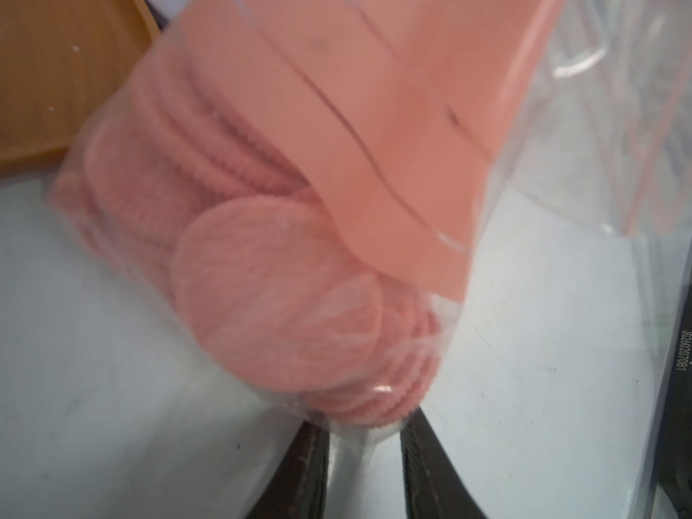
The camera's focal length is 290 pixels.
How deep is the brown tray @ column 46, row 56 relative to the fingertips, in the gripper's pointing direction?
4.1 centimeters
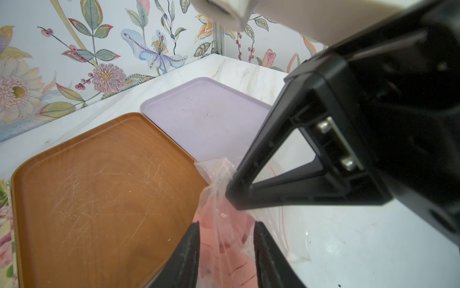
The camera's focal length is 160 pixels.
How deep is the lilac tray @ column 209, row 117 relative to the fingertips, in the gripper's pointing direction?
29.4 centimeters
